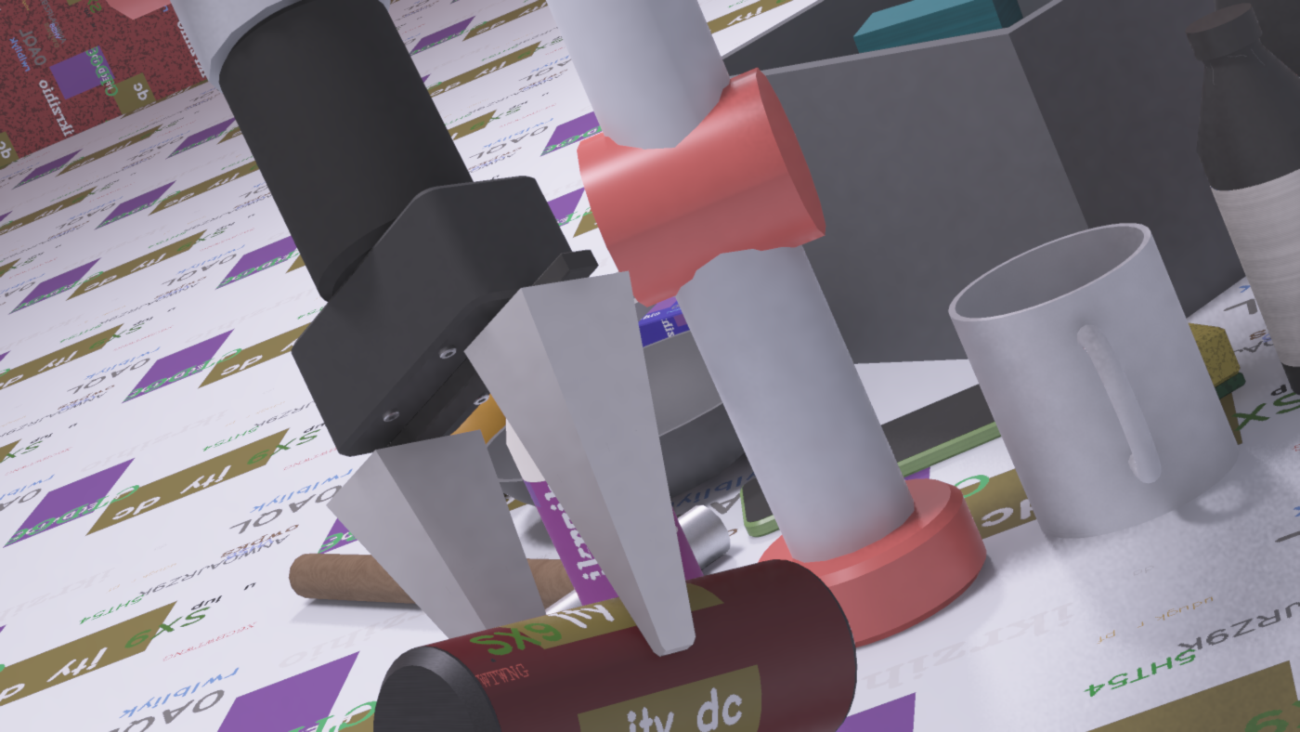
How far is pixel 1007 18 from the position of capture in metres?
1.747

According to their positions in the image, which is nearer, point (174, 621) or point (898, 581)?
point (898, 581)

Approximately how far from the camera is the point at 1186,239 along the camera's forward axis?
1580mm

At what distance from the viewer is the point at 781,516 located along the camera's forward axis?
1.367m

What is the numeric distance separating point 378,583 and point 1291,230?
0.546m

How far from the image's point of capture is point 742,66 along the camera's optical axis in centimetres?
179.1

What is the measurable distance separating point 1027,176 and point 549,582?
0.997 ft

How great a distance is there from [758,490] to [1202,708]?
460 mm

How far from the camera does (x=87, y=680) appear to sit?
1.812 meters

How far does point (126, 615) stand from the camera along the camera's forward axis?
1.908 m

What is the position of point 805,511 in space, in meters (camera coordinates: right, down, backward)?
(0.066, 0.061, -1.355)

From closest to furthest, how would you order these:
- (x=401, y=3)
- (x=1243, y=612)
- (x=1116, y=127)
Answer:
(x=1243, y=612) < (x=1116, y=127) < (x=401, y=3)

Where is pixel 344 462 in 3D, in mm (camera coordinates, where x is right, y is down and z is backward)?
(-193, 61, -2033)

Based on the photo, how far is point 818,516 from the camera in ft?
4.442

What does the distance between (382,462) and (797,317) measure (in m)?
0.457

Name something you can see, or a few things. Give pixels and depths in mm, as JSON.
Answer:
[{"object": "bottle", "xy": [1254, 163], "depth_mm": 1364}]

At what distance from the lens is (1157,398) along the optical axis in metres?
1.337
